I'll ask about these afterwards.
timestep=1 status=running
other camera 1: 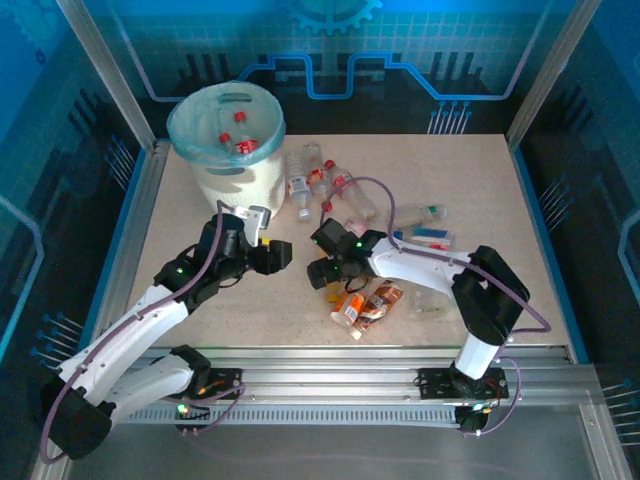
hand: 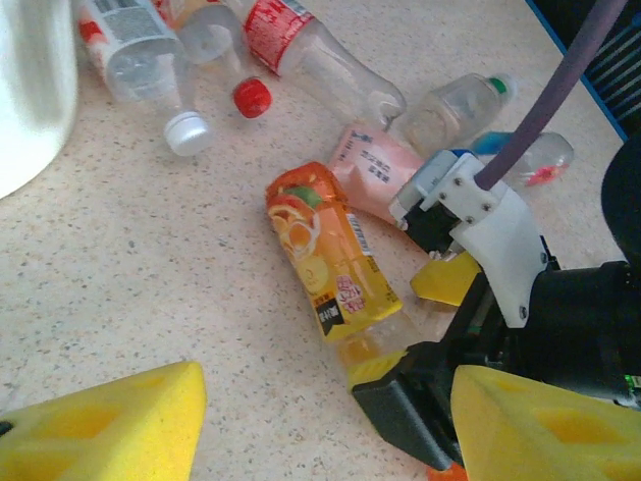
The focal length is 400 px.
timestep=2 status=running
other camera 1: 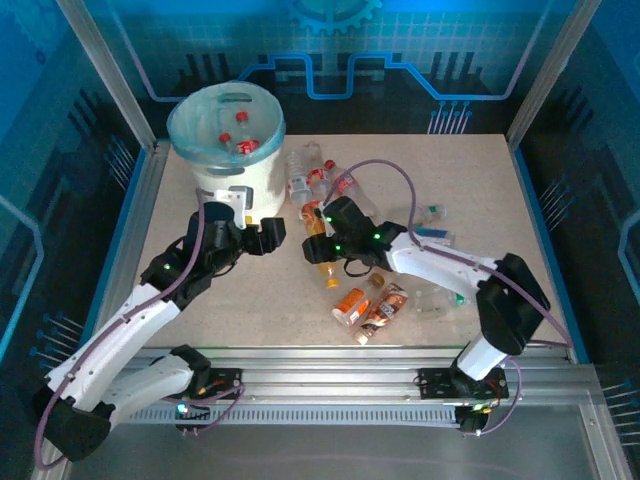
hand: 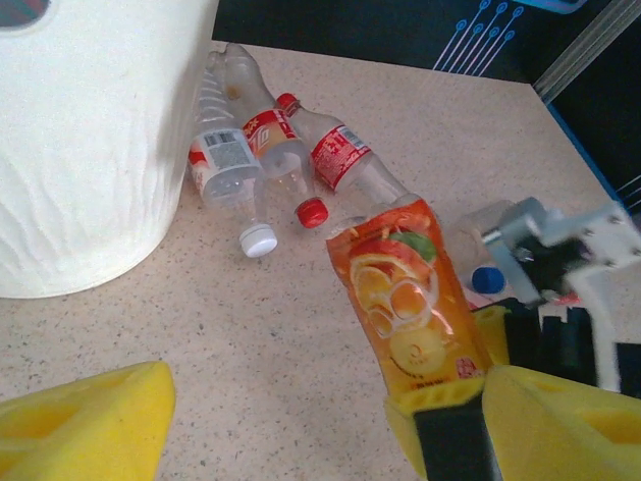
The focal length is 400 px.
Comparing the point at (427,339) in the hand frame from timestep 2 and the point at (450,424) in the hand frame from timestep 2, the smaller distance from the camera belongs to the point at (450,424) in the hand frame from timestep 2.
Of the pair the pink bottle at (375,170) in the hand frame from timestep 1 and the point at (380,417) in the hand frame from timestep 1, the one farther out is the pink bottle at (375,170) in the hand frame from timestep 1.
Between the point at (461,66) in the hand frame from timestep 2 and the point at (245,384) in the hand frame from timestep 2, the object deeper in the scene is the point at (461,66) in the hand frame from timestep 2.
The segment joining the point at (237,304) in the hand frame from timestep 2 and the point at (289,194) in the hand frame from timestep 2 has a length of 12.5 centimetres.
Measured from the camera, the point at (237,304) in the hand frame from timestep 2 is 36.5 centimetres away.
